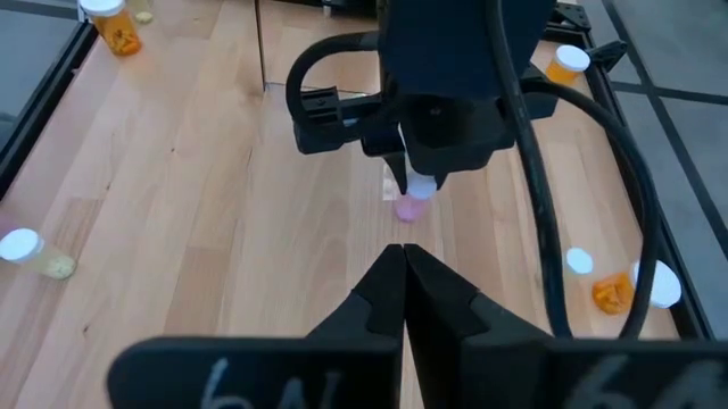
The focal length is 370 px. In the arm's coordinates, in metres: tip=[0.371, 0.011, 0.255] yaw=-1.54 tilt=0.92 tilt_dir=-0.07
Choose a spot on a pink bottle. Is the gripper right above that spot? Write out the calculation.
Pink bottle: at (418, 189)
Spot straight below the gripper: (336, 380)
Offset right in the picture ≈ 0.056 m
Offset up in the picture ≈ 0.136 m
Picture right, in the arm's axes = (cos(yaw), sin(yaw)) = (cos(-1.54), sin(-1.54)) = (0.031, -1.000)
Picture up, in the arm's axes = (-sin(yaw), cos(yaw)) = (1.000, 0.031)
Move = offset right × picture right + offset up × picture up = 0.056 × (0.031, -1.000) + 0.136 × (1.000, 0.031) = (0.138, -0.052) m
New position = tip + move = (0.371, 0.011) + (0.138, -0.052) = (0.509, -0.041) m
Length of the move = √(0.138² + (-0.052)²) = 0.147 m
Lined up (within 0.02 m)? 0.147 ≥ 0.02, so no
